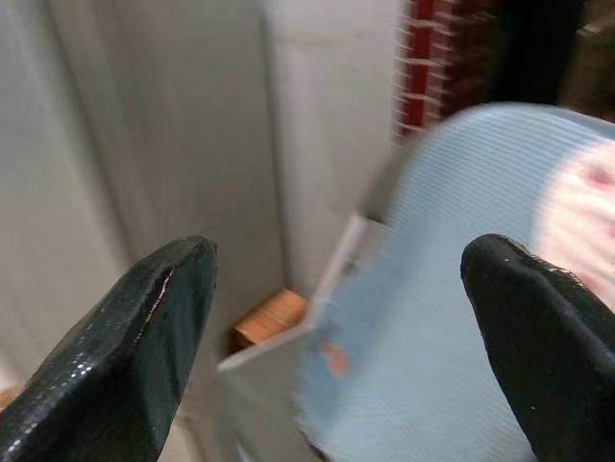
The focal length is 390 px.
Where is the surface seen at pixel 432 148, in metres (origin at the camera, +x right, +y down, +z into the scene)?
(0.152, -0.094, 0.465)

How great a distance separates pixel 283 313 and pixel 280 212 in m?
0.263

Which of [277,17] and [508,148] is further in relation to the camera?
[277,17]

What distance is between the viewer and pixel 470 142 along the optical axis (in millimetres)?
431

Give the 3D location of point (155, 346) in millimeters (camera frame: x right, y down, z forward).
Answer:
(-26, 20, 66)

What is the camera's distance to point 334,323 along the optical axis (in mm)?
515

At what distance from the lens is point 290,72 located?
0.834 meters

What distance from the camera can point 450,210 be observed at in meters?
0.434

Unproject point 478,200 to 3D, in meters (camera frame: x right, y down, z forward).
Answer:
(0.183, -0.028, 0.413)

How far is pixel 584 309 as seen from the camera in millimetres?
66

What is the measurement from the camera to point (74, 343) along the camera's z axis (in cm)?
6.0

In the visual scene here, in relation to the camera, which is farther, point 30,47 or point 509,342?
point 30,47

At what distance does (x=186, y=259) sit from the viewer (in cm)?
8.1

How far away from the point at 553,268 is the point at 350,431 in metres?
0.435

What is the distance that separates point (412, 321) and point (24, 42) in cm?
58.6

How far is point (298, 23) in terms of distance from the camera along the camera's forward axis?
31.37 inches

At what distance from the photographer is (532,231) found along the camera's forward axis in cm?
37.0

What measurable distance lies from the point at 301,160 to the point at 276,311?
1.302 ft

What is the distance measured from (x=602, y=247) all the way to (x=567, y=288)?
0.333 meters

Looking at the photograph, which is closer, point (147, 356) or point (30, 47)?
point (147, 356)

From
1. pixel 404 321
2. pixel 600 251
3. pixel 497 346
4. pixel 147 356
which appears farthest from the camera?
pixel 404 321

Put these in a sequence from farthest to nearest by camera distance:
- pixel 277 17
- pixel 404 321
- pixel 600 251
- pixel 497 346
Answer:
pixel 277 17, pixel 404 321, pixel 600 251, pixel 497 346

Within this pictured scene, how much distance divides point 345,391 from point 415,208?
236mm
